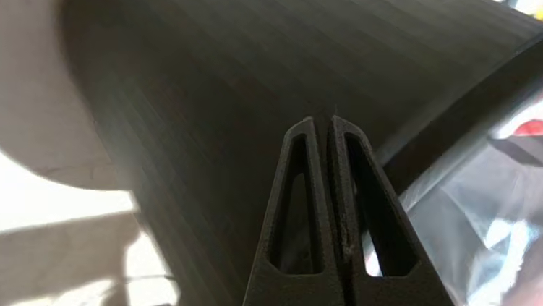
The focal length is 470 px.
pixel (54, 302) observed depth (cm)	47.2
viewer distance to pixel (35, 45) (cm)	35.1
pixel (45, 135) or pixel (116, 202) farther away	pixel (116, 202)
pixel (3, 37) distance from lens (cm)	33.7
Euclidean pixel (35, 45)–pixel (116, 202) (cm)	16.6
pixel (8, 189) camera depth (cm)	38.8
viewer distance to pixel (124, 207) (cm)	46.3
pixel (8, 189) to pixel (45, 135) straight line (cm)	5.4
